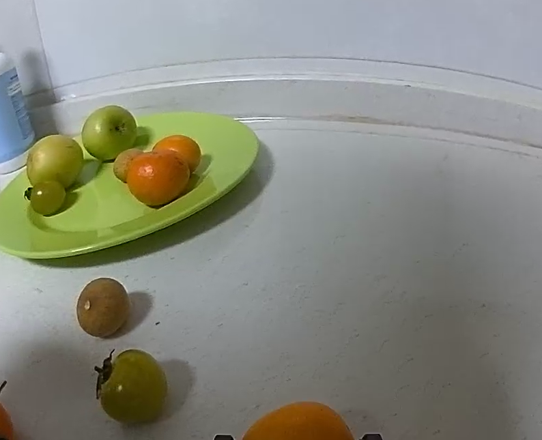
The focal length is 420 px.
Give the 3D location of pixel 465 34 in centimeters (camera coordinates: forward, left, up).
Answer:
(35.5, -17.9, 19.4)

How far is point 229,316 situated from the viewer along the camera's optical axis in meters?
0.20

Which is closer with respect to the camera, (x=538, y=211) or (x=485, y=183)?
(x=538, y=211)

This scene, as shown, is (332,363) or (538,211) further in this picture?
(538,211)

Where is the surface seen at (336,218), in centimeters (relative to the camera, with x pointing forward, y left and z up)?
(26.7, -4.1, 0.1)

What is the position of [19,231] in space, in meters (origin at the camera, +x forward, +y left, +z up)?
(0.265, 0.179, 0.003)

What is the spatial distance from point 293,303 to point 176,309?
0.06 metres

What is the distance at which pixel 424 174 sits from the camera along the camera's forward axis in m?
0.32

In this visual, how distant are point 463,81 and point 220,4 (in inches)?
9.68

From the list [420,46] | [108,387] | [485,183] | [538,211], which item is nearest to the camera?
[108,387]

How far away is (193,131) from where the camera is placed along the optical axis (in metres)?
0.38

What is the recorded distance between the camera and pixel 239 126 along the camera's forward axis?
1.170ft

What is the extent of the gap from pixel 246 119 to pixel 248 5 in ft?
0.40

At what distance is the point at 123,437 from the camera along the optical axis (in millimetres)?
148

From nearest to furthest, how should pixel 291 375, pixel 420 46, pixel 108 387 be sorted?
pixel 108 387, pixel 291 375, pixel 420 46

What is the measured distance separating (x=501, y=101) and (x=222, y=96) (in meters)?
0.28

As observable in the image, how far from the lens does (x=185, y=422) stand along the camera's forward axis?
0.503 feet

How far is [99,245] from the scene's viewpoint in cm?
22.8

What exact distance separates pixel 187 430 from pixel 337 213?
6.62 inches

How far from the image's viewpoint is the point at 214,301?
0.693ft

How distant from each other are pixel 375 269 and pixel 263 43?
27.7 cm

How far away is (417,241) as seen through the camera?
0.24m

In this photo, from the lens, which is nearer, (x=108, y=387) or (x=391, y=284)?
(x=108, y=387)
